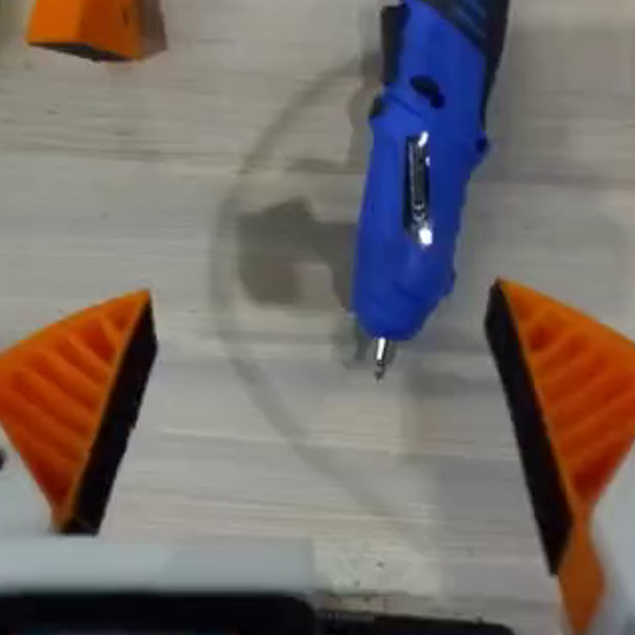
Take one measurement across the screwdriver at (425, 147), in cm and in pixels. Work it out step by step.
Physical size ≈ 5.3 cm
Edges: (370, 141), (485, 154)
Size in pixels = sqrt((485 - 370)^2 + (154 - 141)^2) = 116 px
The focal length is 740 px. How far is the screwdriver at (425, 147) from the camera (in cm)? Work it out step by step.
Depth = focal length * physical size / size in pixels = 740 * 5.3 / 116 = 33.8 cm
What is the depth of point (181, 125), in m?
0.365
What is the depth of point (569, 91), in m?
0.351
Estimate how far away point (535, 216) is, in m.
0.363
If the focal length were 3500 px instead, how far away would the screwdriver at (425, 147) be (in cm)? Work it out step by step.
Depth = focal length * physical size / size in pixels = 3500 * 5.3 / 116 = 159.9 cm
